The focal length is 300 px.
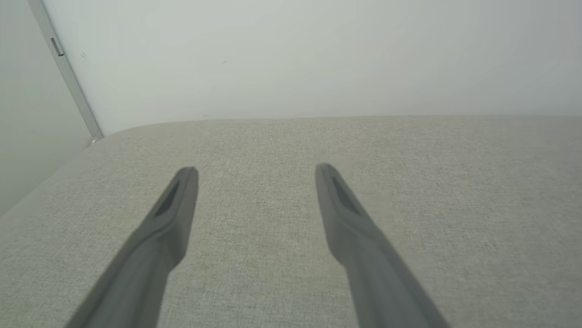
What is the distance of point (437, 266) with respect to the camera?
201 mm

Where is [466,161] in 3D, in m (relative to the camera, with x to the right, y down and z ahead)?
(0.170, -0.003, 0.295)

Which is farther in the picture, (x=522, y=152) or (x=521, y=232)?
(x=522, y=152)

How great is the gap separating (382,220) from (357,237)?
0.171 metres

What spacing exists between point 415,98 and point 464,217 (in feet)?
1.178

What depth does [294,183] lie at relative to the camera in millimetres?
283

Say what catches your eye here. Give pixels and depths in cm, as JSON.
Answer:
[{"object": "pale wall", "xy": [310, 34], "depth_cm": 50.2}]

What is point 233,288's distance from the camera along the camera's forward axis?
19.7 centimetres

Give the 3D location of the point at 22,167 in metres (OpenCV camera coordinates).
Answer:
(-0.504, 0.007, 0.514)

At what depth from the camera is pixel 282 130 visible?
39.0 centimetres

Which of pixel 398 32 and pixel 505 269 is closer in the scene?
pixel 505 269

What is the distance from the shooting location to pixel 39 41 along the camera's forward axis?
1.716 feet

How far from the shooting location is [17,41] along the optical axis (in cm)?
48.3

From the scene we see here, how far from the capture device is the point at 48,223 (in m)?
0.272

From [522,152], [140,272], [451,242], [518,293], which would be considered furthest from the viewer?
[522,152]

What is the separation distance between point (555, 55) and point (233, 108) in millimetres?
560

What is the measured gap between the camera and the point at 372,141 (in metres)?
0.342

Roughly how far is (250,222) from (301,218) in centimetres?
4.1
